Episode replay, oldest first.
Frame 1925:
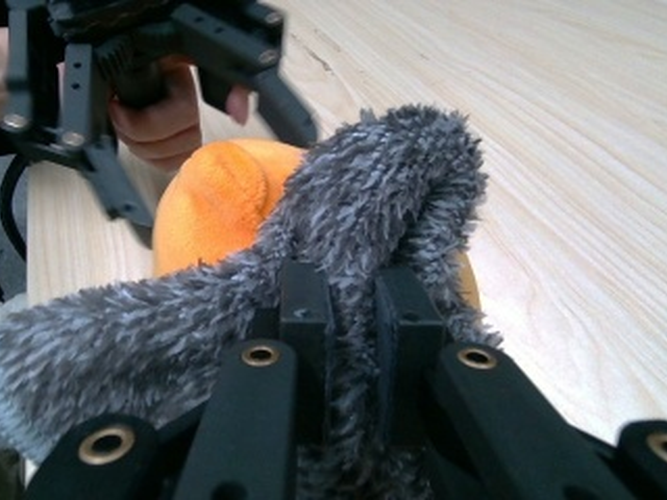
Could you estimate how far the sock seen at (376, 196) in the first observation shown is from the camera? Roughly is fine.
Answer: Somewhere near 3 in.
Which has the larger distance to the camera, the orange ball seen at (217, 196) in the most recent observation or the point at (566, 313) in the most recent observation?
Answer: My answer is the point at (566, 313) in the most recent observation.
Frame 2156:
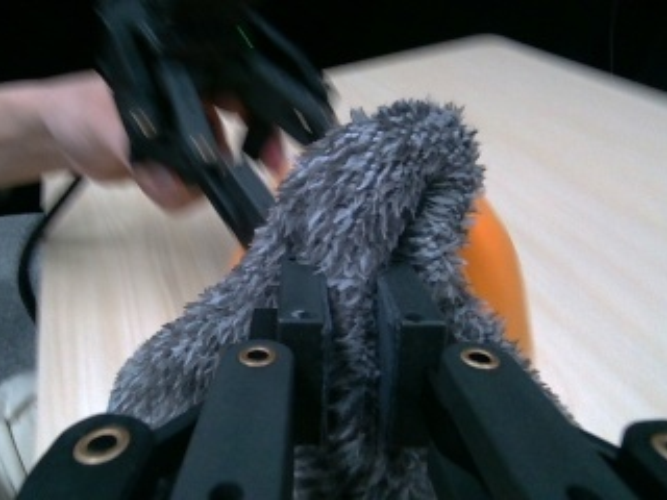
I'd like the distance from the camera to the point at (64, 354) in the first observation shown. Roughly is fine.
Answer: Around 3 in.
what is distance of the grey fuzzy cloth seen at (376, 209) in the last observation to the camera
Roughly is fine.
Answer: Close to 3 in.
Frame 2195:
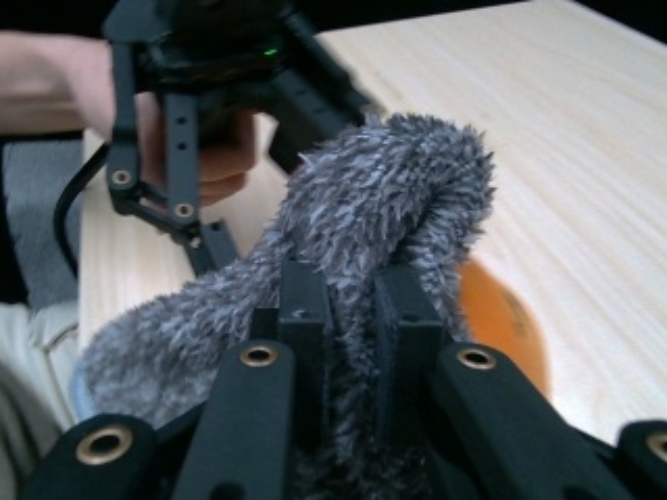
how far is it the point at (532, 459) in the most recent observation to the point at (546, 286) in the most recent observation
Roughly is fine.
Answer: About 10 in apart.
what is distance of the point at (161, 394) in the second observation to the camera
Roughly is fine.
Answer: Somewhere near 3 in.
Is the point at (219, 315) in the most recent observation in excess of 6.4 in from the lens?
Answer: no
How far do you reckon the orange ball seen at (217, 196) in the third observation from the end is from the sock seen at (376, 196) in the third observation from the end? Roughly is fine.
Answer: 2 in or so.
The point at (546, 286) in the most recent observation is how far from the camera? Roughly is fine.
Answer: It's 11 in away.
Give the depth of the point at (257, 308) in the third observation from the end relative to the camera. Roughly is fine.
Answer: The point at (257, 308) in the third observation from the end sits about 3 in away.
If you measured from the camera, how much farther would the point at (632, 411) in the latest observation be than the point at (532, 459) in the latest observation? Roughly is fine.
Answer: 7 in, approximately.
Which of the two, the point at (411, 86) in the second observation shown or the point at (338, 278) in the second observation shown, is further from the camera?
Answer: The point at (411, 86) in the second observation shown is more distant.
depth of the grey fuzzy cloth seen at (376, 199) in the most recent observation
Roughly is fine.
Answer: It's roughly 3 in from the lens.
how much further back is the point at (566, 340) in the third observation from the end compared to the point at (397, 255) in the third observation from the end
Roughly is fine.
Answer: It's 5 in farther away.
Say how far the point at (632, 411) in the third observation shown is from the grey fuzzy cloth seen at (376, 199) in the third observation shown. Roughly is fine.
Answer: Just about 8 in.
